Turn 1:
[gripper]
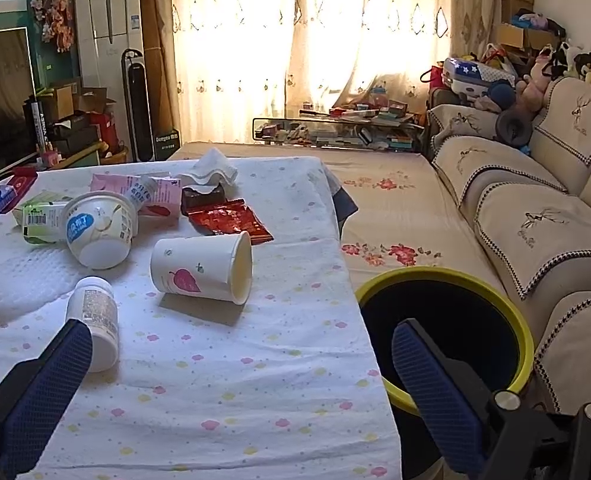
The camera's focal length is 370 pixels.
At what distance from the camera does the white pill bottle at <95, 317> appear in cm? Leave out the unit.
26
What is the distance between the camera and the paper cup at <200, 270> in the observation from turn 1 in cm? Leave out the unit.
32
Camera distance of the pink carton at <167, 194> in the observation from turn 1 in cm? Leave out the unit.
45
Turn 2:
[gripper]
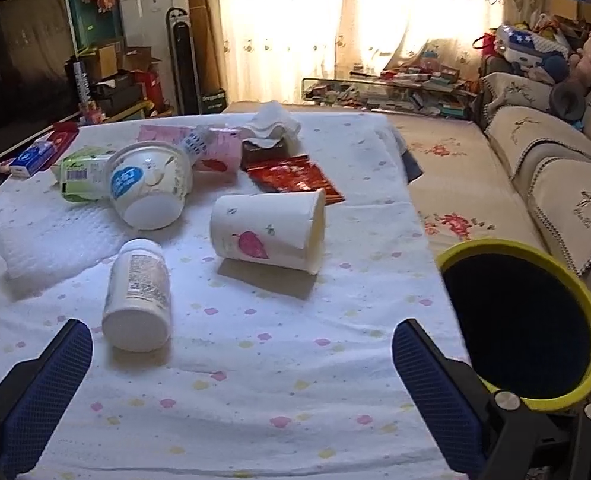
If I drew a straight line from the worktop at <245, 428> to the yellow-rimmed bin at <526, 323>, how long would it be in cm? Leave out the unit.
40
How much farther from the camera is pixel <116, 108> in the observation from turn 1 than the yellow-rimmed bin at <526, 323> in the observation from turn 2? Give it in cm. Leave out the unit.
196
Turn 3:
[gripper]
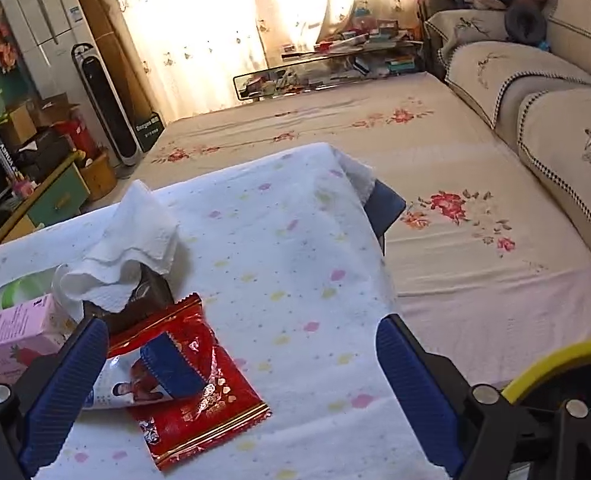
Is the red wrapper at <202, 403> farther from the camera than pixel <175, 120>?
Nope
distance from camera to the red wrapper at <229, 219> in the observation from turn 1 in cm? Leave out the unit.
47
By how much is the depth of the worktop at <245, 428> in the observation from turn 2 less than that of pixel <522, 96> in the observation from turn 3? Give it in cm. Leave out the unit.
86
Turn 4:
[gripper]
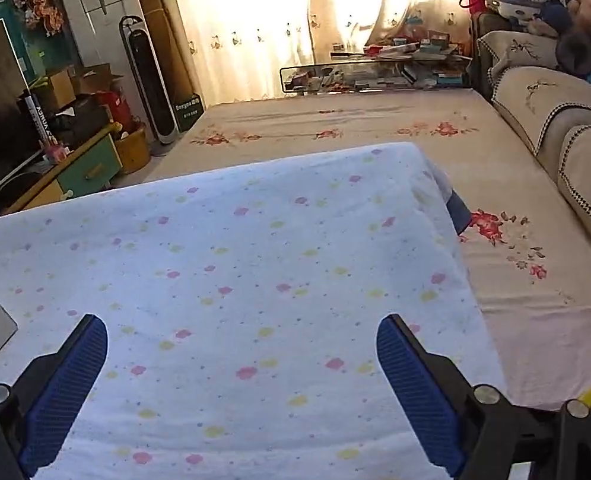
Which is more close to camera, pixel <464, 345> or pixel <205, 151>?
pixel <464, 345>
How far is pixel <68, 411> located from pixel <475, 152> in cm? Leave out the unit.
161
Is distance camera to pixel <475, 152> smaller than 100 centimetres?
Nope
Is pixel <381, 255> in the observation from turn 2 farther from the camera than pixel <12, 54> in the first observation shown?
Nope
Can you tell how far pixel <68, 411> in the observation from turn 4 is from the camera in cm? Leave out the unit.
8
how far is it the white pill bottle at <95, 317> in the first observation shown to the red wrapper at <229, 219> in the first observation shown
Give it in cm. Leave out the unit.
24
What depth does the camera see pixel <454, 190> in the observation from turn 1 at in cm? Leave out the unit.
179
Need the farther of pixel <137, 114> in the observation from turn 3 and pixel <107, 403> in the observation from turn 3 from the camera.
pixel <137, 114> in the observation from turn 3
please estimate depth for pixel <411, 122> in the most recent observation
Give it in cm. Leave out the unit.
170
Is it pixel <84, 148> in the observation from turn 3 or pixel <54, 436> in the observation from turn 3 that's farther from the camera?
pixel <84, 148> in the observation from turn 3
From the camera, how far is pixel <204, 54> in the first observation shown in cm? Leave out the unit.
269
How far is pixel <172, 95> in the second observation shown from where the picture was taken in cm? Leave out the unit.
248
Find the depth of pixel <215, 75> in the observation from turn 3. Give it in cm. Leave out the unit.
250
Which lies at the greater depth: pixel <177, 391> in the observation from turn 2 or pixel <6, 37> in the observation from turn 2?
pixel <6, 37> in the observation from turn 2
